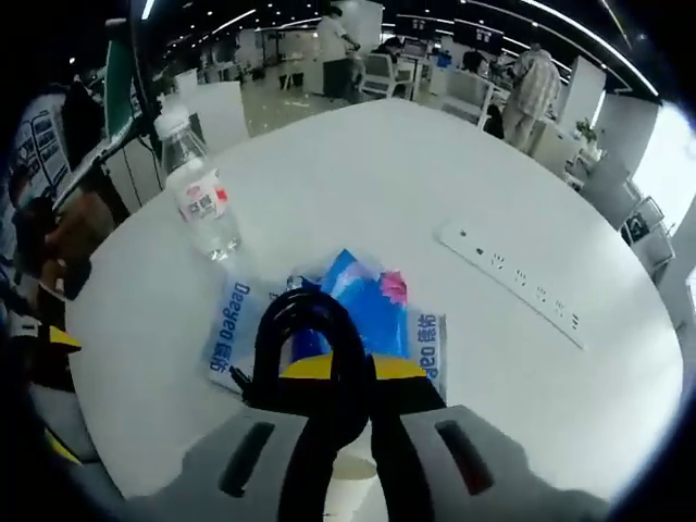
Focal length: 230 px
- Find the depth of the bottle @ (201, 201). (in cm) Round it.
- 18 centimetres.
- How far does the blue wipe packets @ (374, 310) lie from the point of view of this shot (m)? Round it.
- 0.17 metres.
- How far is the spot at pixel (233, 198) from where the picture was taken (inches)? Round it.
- 13 inches.
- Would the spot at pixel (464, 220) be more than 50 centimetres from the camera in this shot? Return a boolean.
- False
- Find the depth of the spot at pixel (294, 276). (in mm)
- 240 millimetres.
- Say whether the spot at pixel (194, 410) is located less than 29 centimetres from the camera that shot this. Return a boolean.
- True
